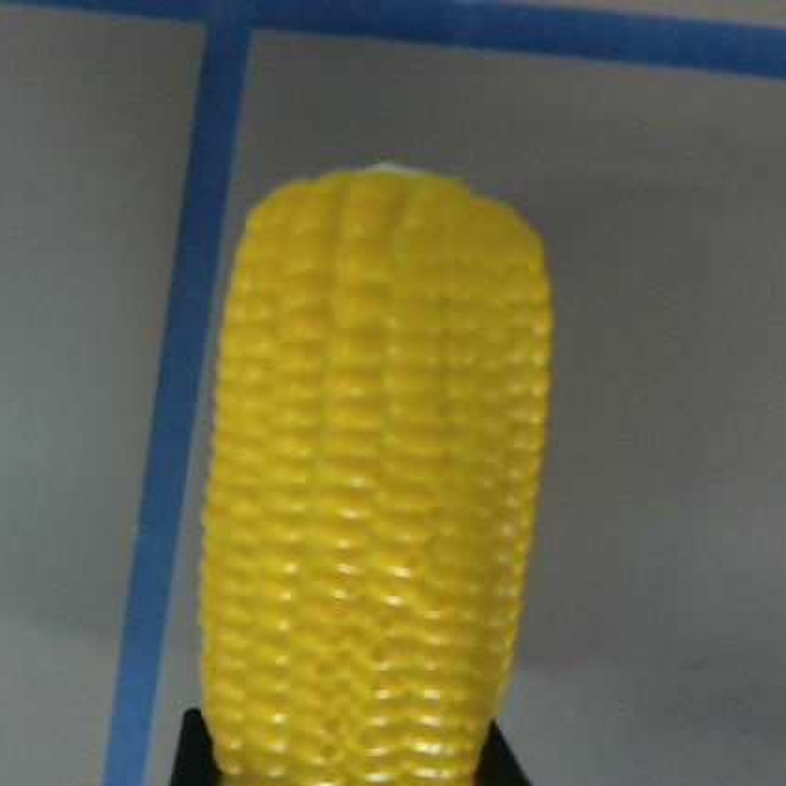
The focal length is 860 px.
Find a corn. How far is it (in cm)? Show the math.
Location: (386, 330)
Edges: (203, 520), (527, 550)
Size in the image = √((527 - 203)² + (550 - 520)²) = 325 px
Actual size ≈ 5.2 cm
Depth = focal length × actual size / size in the image = 860 × 5.2 / 325 = 13.8 cm
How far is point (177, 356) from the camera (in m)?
0.19
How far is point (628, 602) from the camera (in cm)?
18.0
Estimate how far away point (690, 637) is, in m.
0.18
